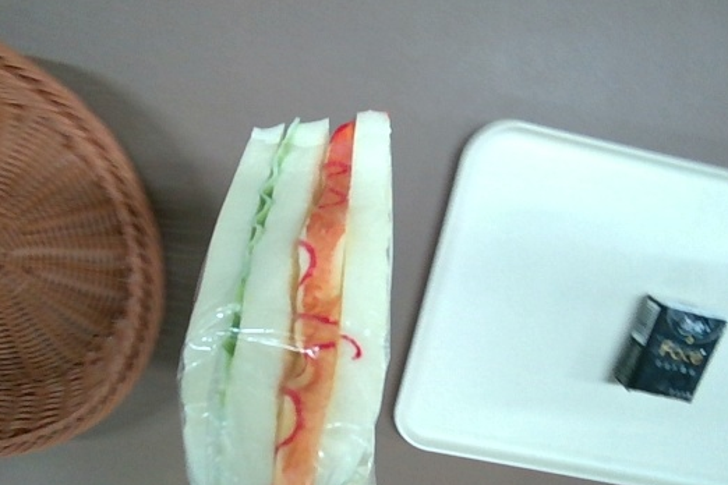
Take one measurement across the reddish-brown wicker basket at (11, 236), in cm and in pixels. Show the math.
True span ≈ 26.4 cm
Edge pixels: (32, 63), (32, 449)
Span in the image = 449 - 63 = 386 px
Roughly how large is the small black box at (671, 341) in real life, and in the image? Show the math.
True span ≈ 6.9 cm
Edge pixels: (651, 393), (685, 309)
Span in the image = sqrt((685 - 651)^2 + (393 - 309)^2) = 91 px
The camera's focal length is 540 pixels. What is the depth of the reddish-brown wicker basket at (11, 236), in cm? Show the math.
Distance = focal length * true span / span in the image = 540 * 26.4 / 386 = 36.9 cm
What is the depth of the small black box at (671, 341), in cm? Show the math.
Distance = focal length * true span / span in the image = 540 * 6.9 / 91 = 40.9 cm
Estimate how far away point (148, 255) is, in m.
0.345
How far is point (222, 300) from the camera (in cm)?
14.3
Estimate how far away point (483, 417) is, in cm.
44.8
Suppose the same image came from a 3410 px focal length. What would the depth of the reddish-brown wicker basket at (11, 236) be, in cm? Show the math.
Distance = focal length * true span / span in the image = 3410 * 26.4 / 386 = 233.2 cm
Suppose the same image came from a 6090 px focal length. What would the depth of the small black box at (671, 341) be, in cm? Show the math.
Distance = focal length * true span / span in the image = 6090 * 6.9 / 91 = 461.8 cm
